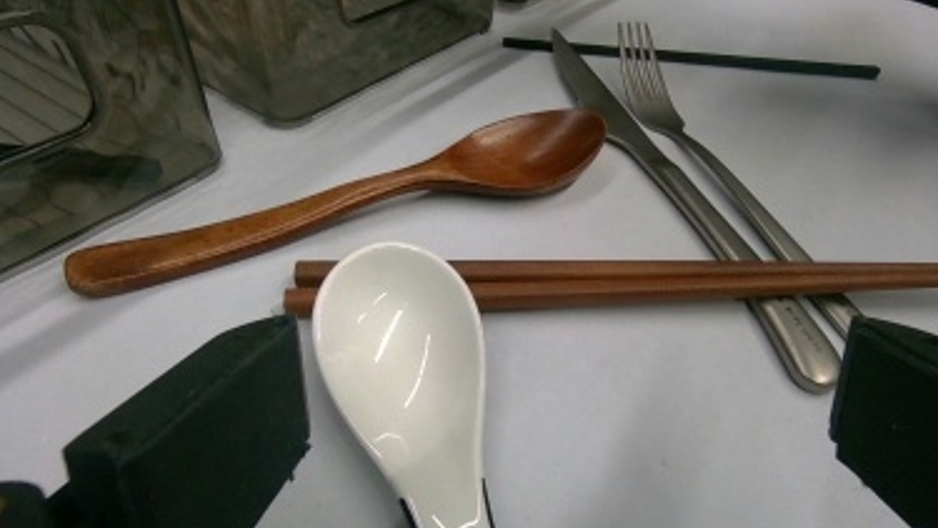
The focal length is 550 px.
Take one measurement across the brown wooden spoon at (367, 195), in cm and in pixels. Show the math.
Physical size ≈ 17.9 cm
Edges: (66, 271), (603, 137)
Size in the image = √((603 - 66)² + (271 - 137)²) = 553 px
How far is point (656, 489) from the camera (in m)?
0.139
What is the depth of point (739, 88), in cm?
30.2
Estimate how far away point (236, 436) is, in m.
0.068
